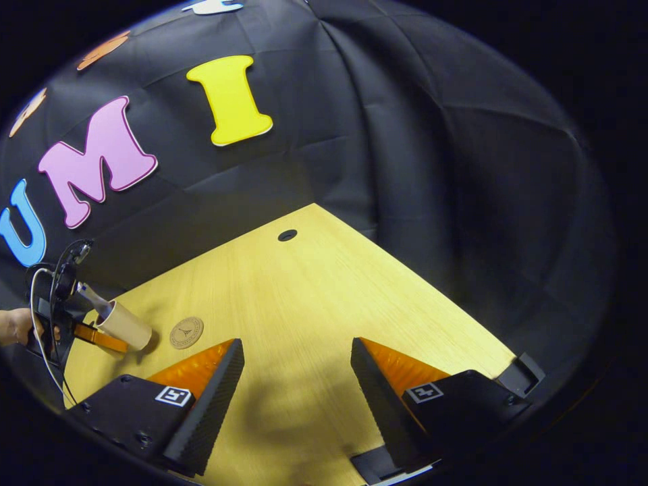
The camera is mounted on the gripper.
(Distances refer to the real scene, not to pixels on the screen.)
How much is the distance from point column 306, row 310 to point column 223, row 287?
=> It's about 22.3 centimetres.
Between point column 223, row 287 and point column 281, row 142, what's closest to the camera?
=> Point column 223, row 287 is closest.
What is the distance between the camera and point column 395, row 248?
=> That's 69.7 centimetres.
